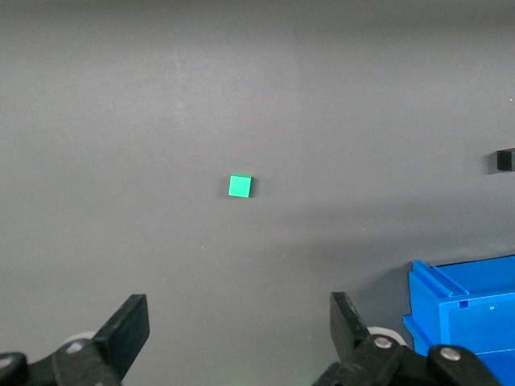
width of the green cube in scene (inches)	1.5
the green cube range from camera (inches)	21.6
